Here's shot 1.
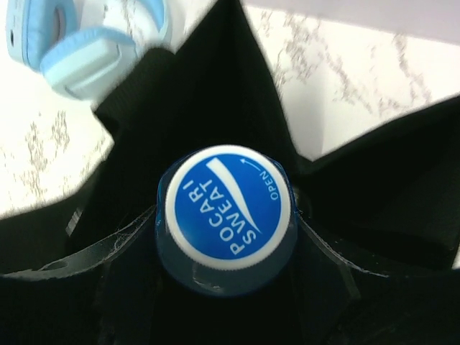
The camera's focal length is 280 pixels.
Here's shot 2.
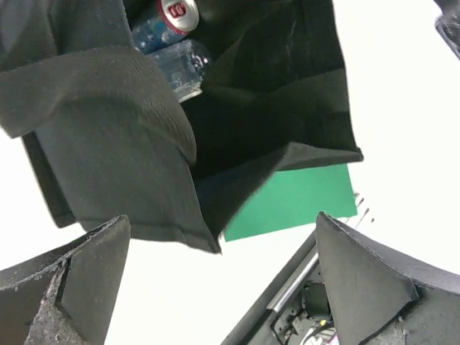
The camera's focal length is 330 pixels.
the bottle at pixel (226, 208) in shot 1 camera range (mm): 100
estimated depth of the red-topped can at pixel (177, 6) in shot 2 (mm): 374
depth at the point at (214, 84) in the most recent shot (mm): 362
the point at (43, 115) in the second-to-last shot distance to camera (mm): 409
